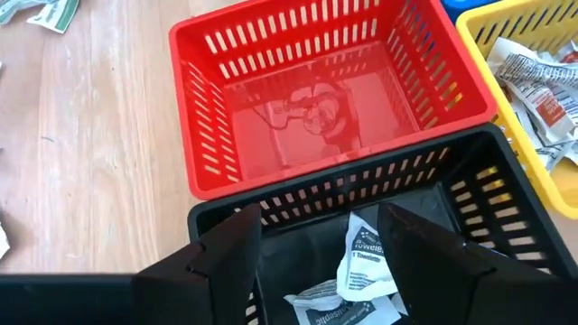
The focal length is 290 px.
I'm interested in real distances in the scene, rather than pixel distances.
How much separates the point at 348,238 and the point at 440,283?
93 mm

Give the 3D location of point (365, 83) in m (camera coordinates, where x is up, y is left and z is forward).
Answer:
(0.058, -0.054, 0.209)

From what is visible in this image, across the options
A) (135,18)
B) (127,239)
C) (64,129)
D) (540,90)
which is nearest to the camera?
(540,90)

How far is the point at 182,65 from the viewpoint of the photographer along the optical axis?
0.556 feet

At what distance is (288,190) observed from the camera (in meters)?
0.144

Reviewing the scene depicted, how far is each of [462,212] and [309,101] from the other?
12.0cm

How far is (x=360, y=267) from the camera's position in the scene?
151 millimetres

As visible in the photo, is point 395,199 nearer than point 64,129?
Yes

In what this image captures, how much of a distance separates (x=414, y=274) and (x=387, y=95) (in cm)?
15.1

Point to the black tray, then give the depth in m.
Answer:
[470,181], 0.155 m

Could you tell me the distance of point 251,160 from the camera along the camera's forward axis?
0.665 ft

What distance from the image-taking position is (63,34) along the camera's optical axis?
26.4 centimetres

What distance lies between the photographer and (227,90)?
0.220 m

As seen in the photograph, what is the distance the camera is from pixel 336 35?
0.205 m

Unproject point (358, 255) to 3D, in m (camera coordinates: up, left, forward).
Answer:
(-0.048, -0.036, 0.155)

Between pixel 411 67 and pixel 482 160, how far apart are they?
0.077 metres

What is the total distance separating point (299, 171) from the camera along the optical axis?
139 millimetres
